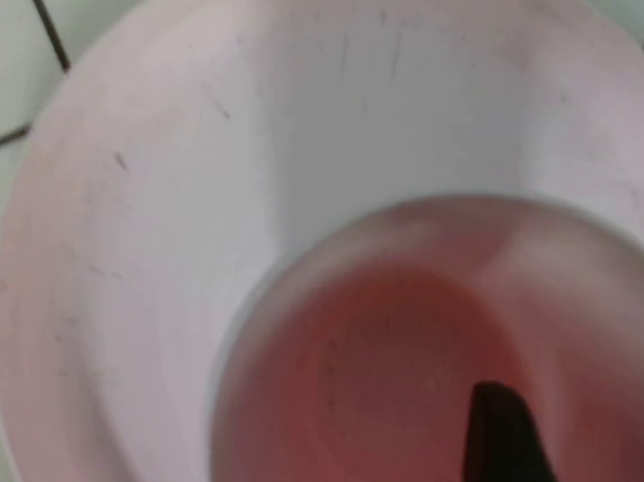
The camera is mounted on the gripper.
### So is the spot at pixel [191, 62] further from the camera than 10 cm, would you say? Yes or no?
Yes

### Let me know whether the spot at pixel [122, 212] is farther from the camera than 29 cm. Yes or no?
No

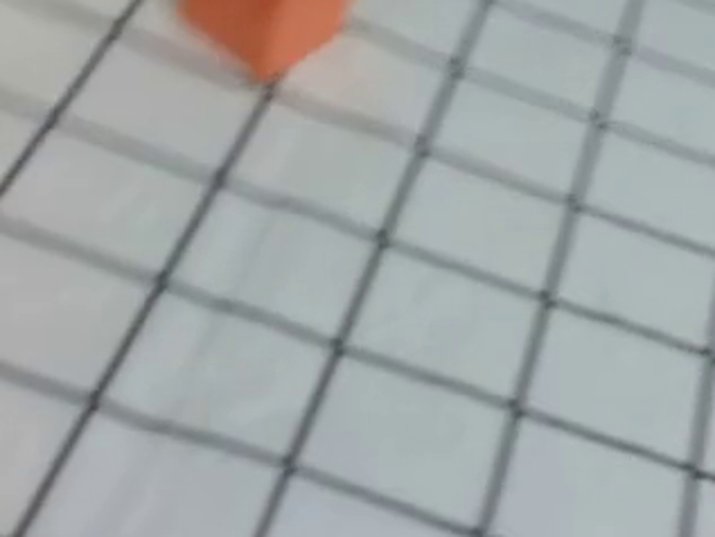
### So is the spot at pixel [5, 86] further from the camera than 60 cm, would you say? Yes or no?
No

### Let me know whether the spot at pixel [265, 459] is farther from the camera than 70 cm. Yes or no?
No

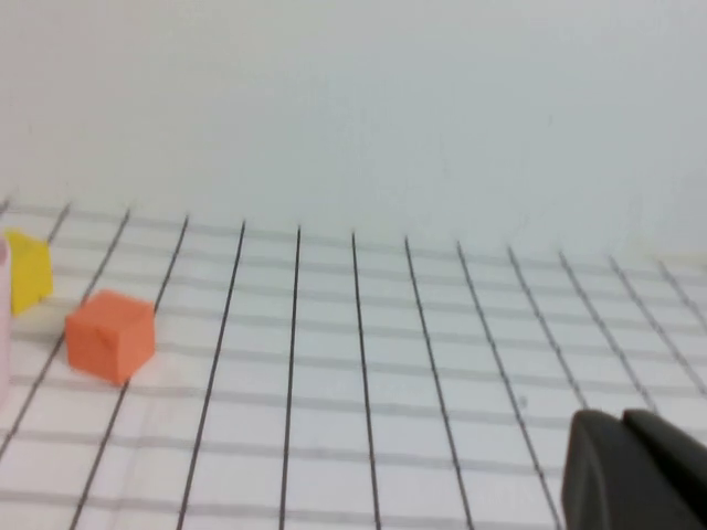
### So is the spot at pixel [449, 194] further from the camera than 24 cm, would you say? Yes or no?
Yes

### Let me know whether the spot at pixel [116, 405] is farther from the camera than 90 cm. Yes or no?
No

